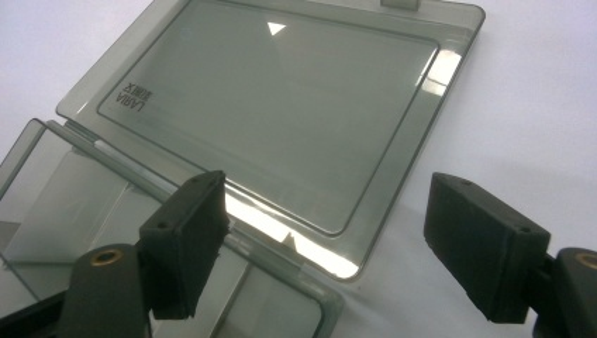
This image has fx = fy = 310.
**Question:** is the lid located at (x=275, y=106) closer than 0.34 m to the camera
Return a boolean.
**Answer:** True

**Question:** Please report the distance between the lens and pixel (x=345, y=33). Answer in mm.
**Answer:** The camera is 171 mm from pixel (x=345, y=33).

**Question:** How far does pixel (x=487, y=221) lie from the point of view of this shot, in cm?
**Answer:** Roughly 7.2 cm.

